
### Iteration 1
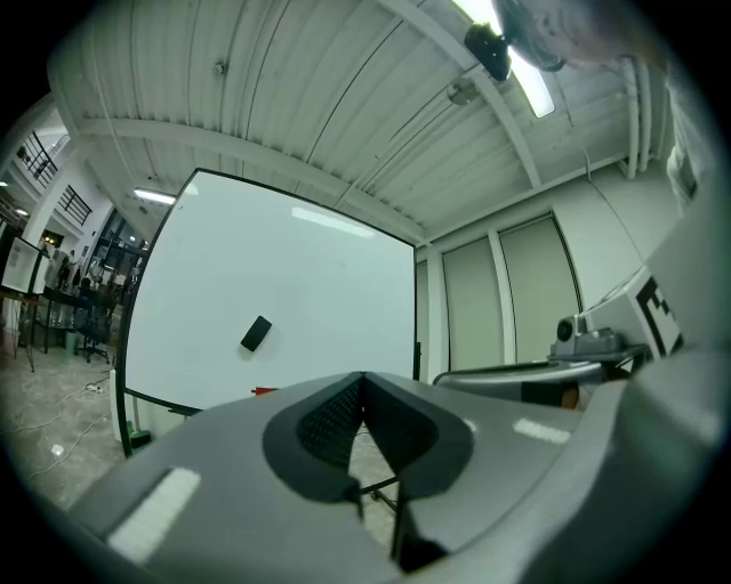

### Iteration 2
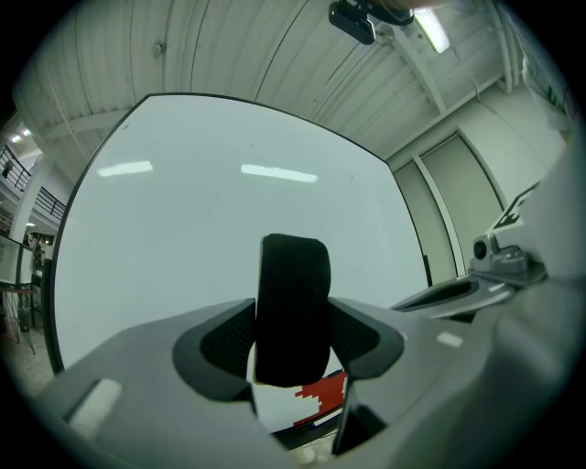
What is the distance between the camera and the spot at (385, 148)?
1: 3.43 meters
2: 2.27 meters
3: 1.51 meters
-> 3
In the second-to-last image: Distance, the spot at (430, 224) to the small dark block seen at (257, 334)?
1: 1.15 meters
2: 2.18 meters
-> 2
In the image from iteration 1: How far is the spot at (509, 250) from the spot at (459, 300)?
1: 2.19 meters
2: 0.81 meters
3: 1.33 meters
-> 2
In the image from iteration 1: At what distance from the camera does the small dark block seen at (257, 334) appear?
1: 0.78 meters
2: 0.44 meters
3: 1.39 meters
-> 2
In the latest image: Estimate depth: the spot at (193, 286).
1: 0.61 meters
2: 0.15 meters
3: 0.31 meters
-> 2
